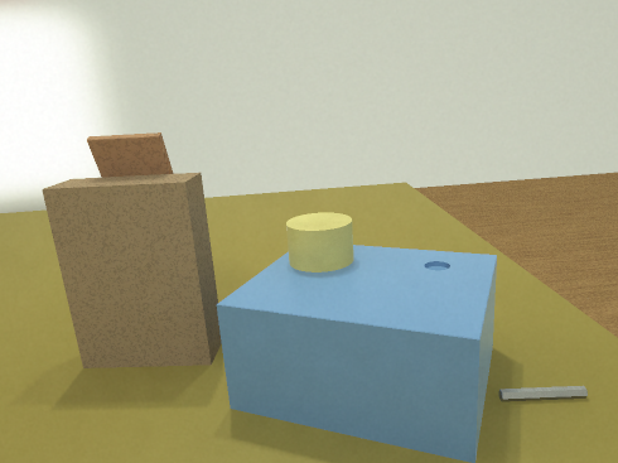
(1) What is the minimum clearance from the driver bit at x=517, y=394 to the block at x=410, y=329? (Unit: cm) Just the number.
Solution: 0.8
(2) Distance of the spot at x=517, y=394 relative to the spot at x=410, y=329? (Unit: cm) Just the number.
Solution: 10.7
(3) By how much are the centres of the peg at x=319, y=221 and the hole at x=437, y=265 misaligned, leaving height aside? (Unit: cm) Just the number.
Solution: 8.3
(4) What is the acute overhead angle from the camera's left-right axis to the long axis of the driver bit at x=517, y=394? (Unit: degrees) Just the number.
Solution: 3
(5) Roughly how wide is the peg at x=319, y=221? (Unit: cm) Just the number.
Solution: 4.7
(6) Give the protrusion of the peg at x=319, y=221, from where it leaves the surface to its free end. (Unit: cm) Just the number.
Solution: 3.0
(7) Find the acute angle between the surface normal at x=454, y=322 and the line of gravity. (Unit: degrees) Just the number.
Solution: 0
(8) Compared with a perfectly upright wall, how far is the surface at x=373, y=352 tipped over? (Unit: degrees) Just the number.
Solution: 0
